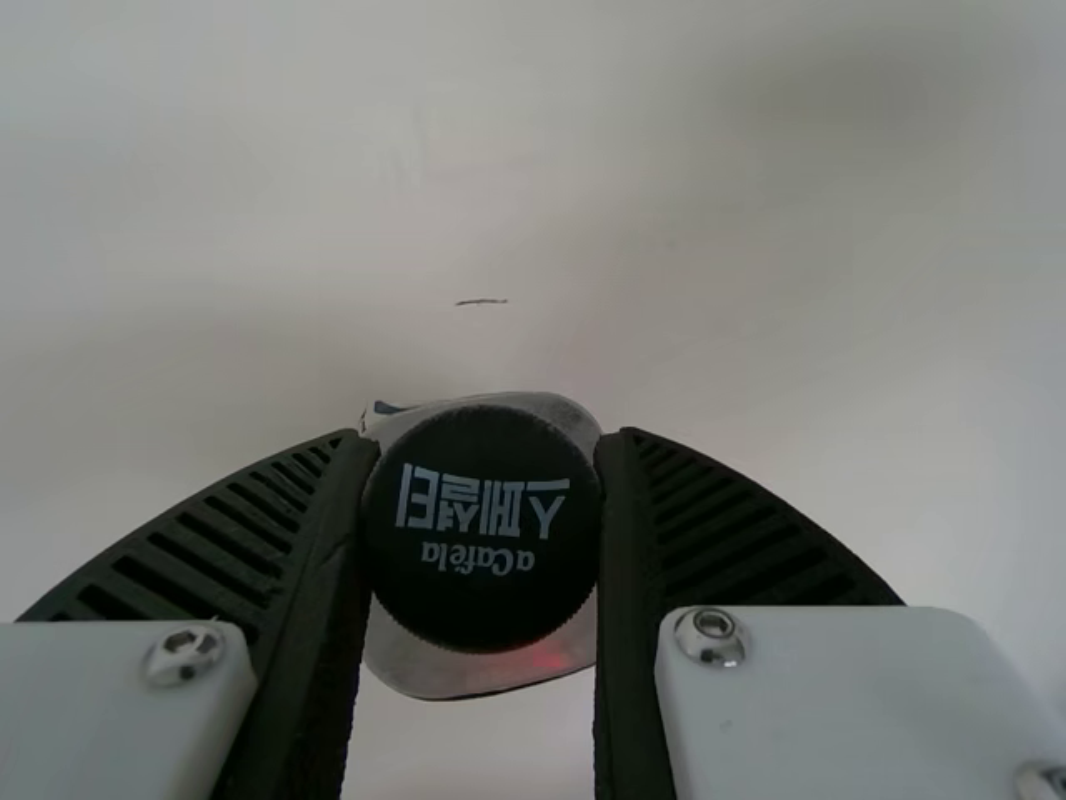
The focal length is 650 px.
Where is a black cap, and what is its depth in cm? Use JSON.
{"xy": [483, 499], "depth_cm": 10.5}
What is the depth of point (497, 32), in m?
0.34
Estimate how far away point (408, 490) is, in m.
0.10
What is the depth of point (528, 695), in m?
0.27
